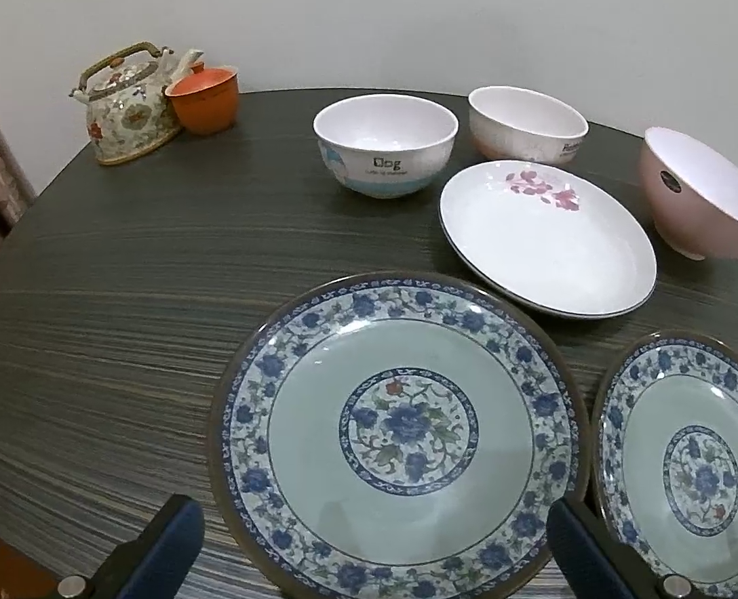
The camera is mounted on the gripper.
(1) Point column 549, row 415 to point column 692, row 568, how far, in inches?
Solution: The distance is about 5.4 in.
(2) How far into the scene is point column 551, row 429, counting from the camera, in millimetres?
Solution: 205 mm, roughly.
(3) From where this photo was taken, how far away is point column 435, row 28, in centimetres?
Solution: The camera is 44.6 cm from point column 435, row 28.
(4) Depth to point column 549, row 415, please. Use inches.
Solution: Approximately 8.3 in.
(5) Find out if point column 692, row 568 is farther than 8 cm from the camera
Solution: Yes.
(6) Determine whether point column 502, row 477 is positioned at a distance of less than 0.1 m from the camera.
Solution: No.
